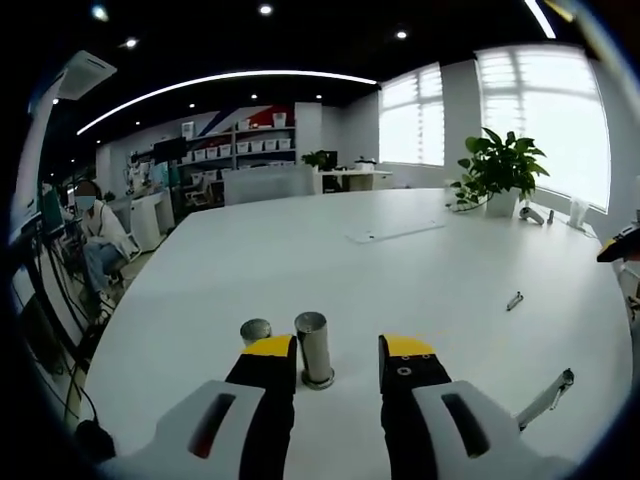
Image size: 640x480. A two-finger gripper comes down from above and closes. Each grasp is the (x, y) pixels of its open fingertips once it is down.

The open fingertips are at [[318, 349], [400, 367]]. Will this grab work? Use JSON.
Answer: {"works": false, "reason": "finger_hits_object"}

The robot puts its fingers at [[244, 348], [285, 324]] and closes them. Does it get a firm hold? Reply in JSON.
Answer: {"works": false, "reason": "misses"}

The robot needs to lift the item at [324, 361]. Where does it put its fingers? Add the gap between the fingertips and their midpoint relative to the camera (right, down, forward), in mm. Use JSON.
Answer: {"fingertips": [[284, 355], [343, 349]], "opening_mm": 41, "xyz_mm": [-14, 75, 132]}

